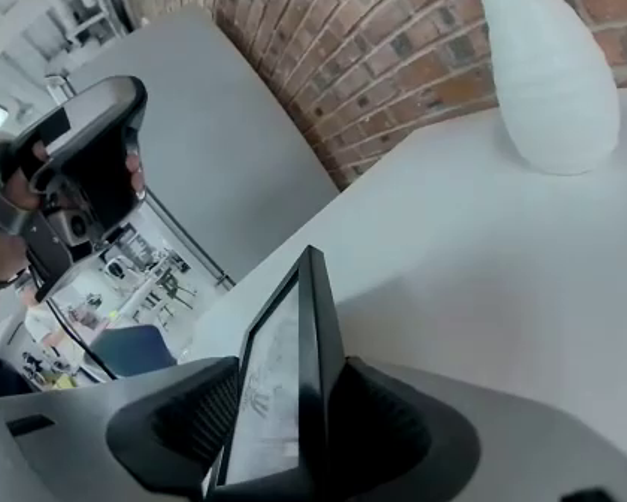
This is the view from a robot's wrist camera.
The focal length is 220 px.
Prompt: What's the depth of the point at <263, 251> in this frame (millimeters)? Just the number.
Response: 740

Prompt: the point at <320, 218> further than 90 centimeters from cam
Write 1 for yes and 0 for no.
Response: 0

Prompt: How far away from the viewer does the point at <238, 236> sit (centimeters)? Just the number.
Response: 69.2

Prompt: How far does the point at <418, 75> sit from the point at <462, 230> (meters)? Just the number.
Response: 0.395

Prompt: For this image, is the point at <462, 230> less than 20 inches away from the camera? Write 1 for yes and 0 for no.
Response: 1

